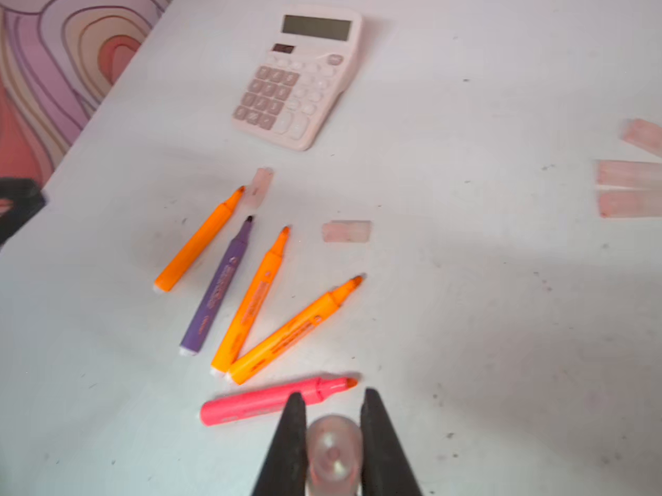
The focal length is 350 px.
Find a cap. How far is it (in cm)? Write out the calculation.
Pixel: (331, 457)
Edge pixels: (308, 469), (361, 469)
Size in the image = 361 - 308 = 53 px
Actual size: about 1.0 cm
Distance = focal length * actual size / size in the image = 350 * 1.0 / 53 = 6.6 cm
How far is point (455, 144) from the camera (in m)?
0.29
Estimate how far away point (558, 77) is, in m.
0.29
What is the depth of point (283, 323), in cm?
27.9
